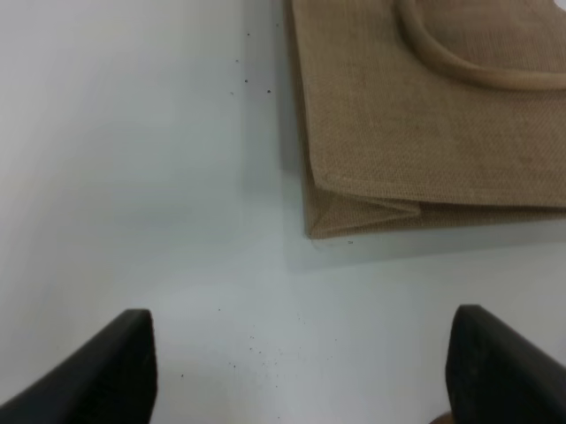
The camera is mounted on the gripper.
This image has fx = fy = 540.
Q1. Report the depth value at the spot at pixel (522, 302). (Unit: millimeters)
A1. 385

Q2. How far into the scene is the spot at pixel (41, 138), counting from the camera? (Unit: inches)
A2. 16.9

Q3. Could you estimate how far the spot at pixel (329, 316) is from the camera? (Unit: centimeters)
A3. 37.3

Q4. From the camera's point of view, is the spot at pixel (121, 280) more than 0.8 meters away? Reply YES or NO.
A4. NO

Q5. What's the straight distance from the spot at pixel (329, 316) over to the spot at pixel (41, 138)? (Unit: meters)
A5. 0.265

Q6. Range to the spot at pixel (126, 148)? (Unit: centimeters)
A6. 42.7

